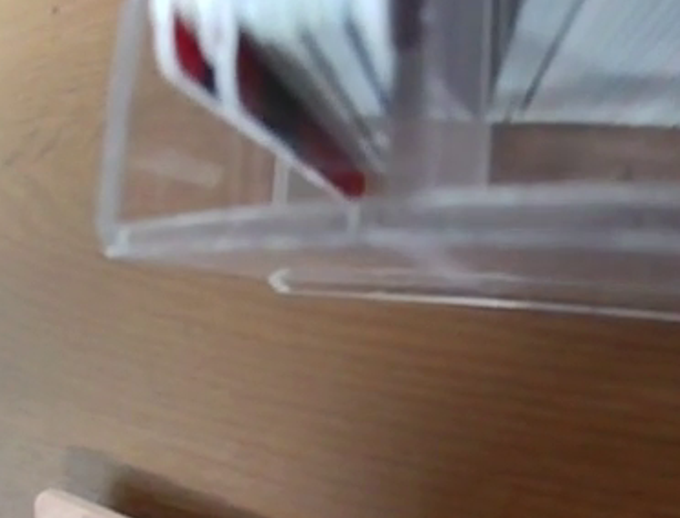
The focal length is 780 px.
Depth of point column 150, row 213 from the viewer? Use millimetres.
Estimated at 129 mm.

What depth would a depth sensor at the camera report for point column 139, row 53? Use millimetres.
About 136 mm.

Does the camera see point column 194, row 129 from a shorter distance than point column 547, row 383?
no

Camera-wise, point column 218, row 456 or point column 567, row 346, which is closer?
That would be point column 567, row 346.

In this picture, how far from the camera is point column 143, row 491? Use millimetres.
128 mm, roughly.

